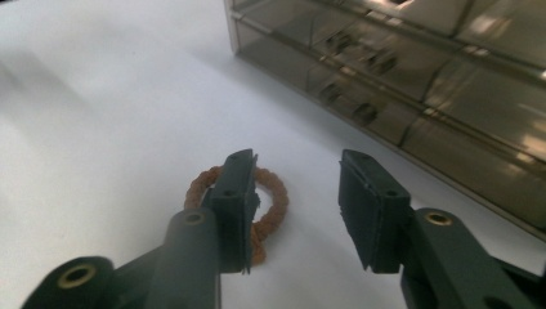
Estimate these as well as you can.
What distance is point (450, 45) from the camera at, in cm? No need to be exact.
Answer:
That's 11 centimetres.
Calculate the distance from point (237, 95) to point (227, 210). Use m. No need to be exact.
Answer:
Best guess: 0.14 metres.
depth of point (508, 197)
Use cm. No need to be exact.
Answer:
Its depth is about 13 centimetres.
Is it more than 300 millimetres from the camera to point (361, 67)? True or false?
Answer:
false
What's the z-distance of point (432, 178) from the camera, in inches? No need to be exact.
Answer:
About 6 inches.
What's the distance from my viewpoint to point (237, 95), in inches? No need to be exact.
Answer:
The camera is 8 inches from point (237, 95).
